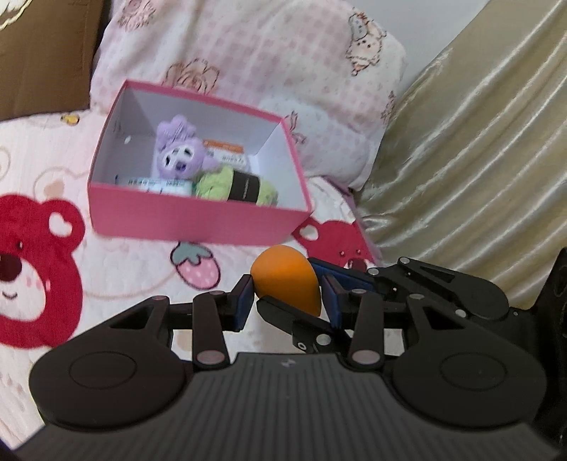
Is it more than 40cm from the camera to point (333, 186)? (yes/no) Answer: yes
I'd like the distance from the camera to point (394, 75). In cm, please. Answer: 48.0
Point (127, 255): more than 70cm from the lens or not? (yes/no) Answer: no
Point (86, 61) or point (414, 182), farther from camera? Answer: point (414, 182)
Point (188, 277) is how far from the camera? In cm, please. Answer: 32.0
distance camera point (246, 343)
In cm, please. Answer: 30.5
